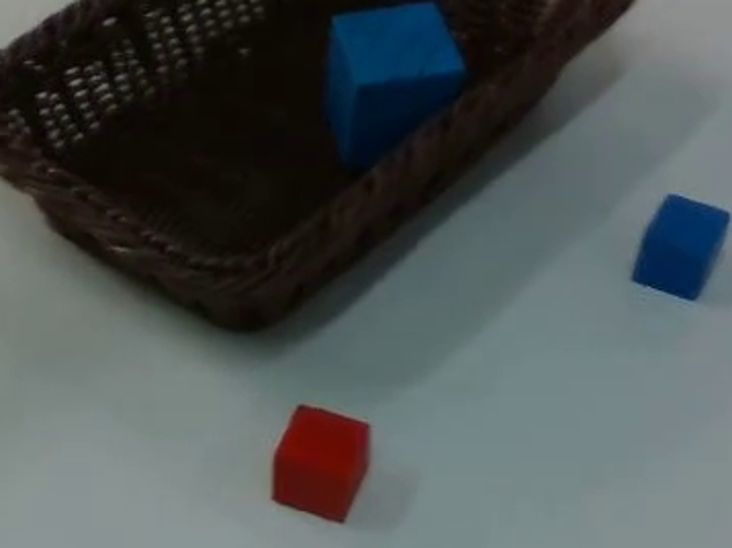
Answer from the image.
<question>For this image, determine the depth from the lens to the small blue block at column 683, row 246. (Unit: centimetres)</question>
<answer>52.3 centimeters.</answer>
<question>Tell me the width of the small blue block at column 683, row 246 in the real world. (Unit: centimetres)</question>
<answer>3.2 centimeters.</answer>
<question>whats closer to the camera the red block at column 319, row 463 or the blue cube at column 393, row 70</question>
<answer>The red block.</answer>
